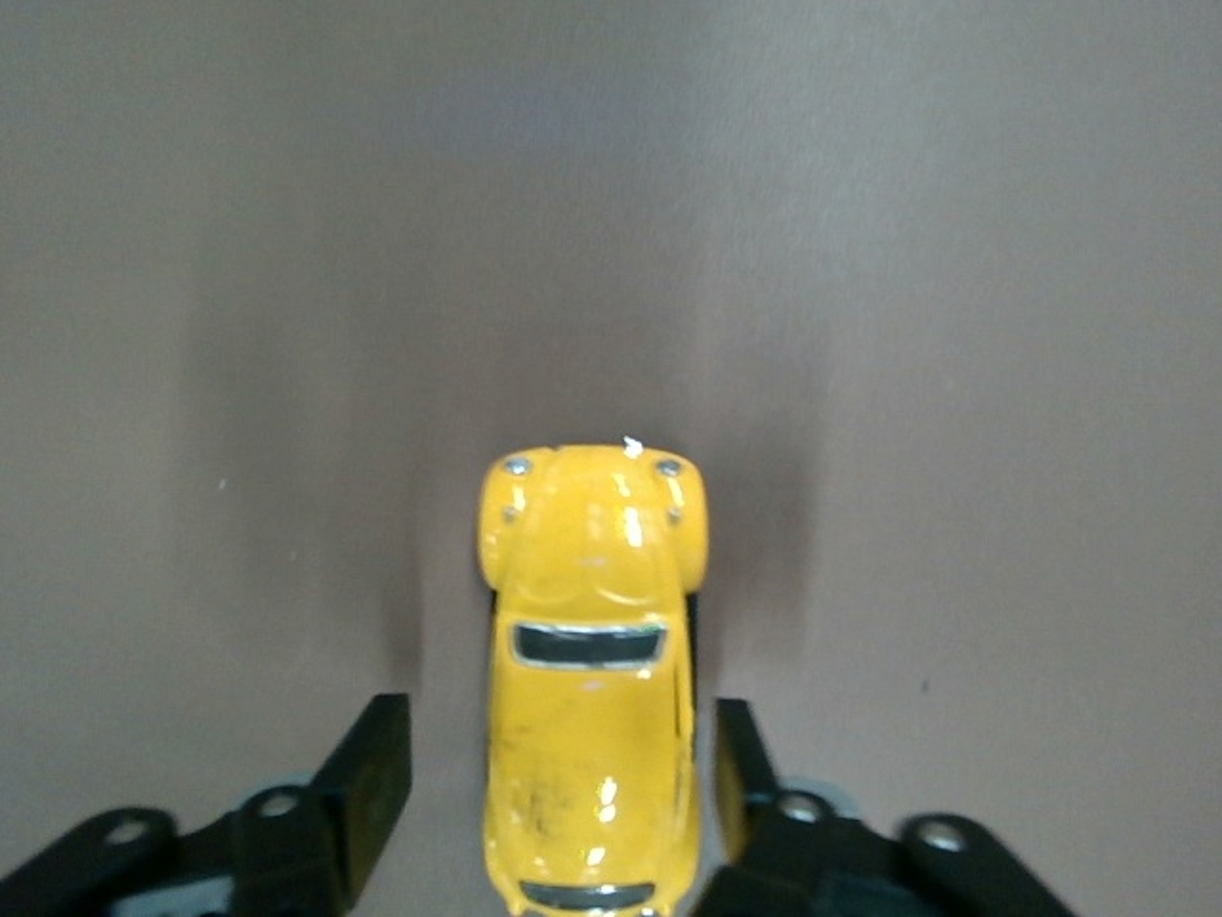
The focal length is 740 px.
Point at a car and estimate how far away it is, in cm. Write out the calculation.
Position in the image: (590, 669)
Edge pixels: (489, 681), (694, 681)
Size in the image = 694 - 489 = 205 px
Actual size ≈ 3.9 cm
Distance = focal length · actual size / size in the image = 740 · 3.9 / 205 = 14.1 cm
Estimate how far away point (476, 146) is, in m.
0.17
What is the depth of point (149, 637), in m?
0.17
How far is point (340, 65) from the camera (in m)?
0.17
